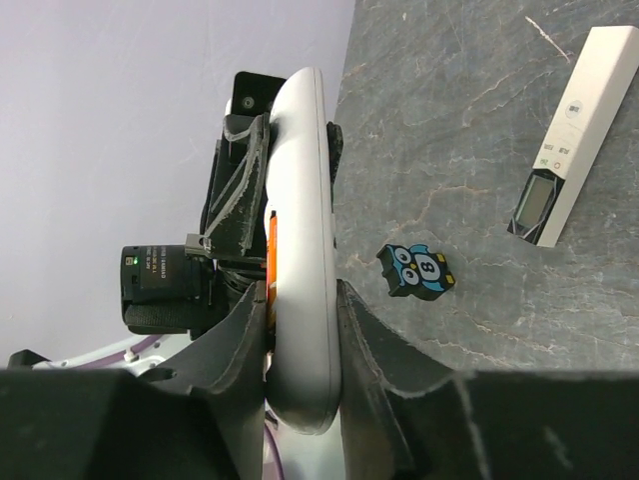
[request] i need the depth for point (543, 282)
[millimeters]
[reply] roughly 337 mm
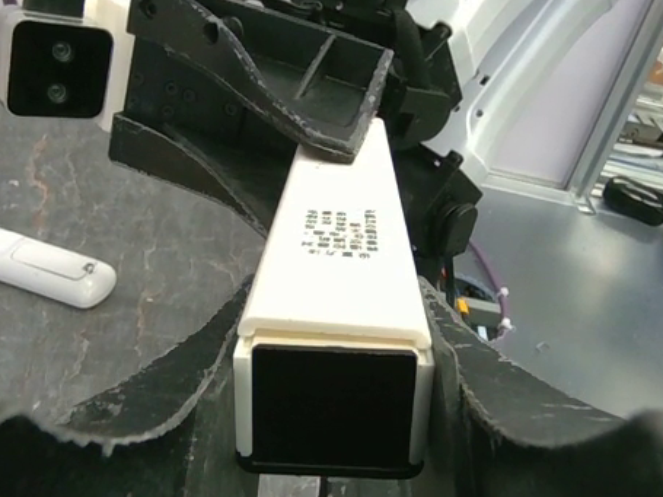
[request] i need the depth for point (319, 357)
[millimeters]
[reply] roughly 90 mm
